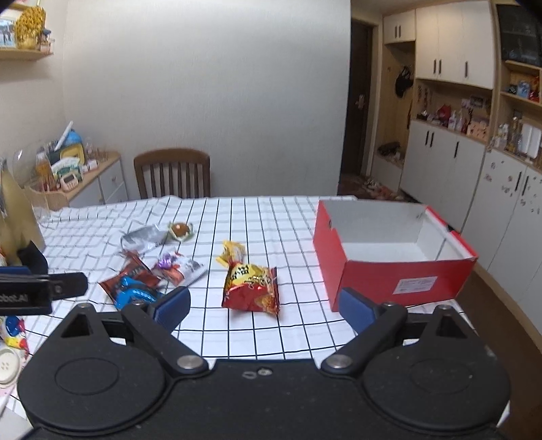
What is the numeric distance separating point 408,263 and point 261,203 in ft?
1.57

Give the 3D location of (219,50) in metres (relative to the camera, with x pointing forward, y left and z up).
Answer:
(1.018, 0.236, 0.912)

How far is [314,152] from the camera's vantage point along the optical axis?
54.75 inches

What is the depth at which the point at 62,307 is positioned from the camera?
0.35 m

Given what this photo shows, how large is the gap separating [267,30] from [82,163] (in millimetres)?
1153

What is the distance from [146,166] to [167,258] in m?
1.02

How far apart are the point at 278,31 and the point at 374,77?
2.14 meters

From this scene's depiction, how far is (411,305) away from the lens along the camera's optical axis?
38.8cm

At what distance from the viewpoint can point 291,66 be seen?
111.8 centimetres

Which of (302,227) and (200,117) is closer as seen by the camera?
(302,227)

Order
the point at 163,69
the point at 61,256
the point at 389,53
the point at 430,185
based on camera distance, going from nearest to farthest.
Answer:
1. the point at 61,256
2. the point at 163,69
3. the point at 430,185
4. the point at 389,53

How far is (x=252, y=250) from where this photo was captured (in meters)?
0.53

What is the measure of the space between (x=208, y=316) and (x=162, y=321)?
0.981 ft

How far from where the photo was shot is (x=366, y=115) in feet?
9.22

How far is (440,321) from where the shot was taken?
0.07 m

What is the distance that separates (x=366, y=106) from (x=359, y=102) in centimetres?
11.9

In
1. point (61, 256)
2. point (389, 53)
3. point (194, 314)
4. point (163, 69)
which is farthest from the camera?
point (389, 53)

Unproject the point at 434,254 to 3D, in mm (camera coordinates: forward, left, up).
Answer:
(473, -377, -52)

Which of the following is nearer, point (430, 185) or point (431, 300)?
point (431, 300)

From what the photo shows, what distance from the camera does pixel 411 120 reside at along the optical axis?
2.12 meters

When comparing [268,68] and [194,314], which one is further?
[268,68]

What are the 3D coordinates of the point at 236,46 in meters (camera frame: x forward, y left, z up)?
(1.023, 0.148, 0.933)

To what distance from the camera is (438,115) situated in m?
1.95
